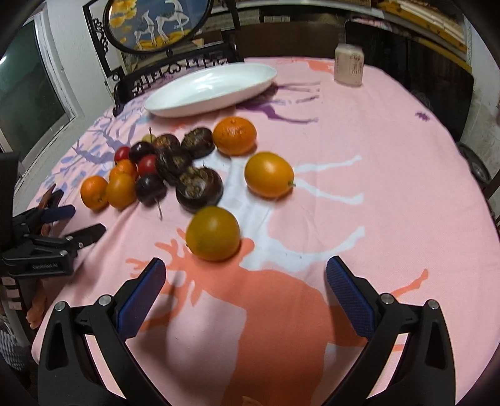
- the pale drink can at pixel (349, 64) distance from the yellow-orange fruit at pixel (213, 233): 40.0 cm.
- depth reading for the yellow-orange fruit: 11.4 cm.
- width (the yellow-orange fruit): 3.6 cm.
